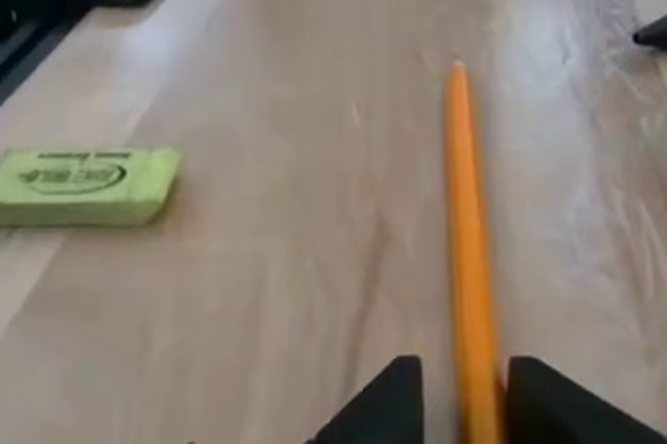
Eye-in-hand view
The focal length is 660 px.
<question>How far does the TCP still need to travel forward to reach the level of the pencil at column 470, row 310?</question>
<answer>About 1.3 cm</answer>
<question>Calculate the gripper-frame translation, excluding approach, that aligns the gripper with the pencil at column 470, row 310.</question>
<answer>0.2 cm right; 0.8 cm up</answer>
